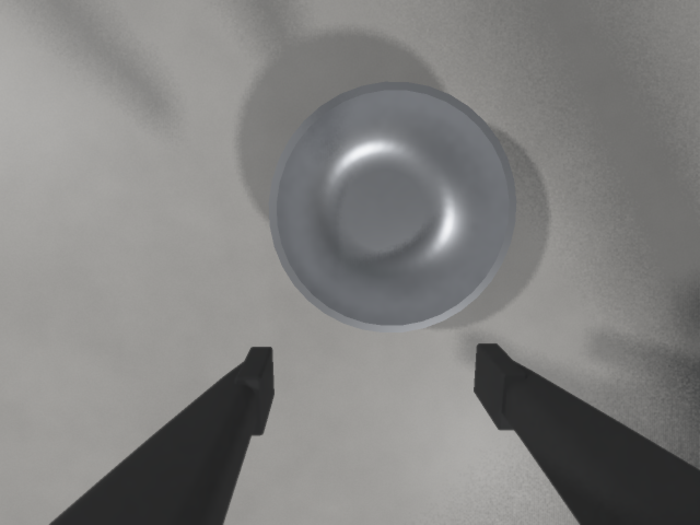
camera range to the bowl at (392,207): 18.9 cm
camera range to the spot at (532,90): 18.8 cm
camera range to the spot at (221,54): 17.9 cm
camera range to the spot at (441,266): 18.7 cm
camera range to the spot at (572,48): 18.6 cm
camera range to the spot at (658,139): 19.5 cm
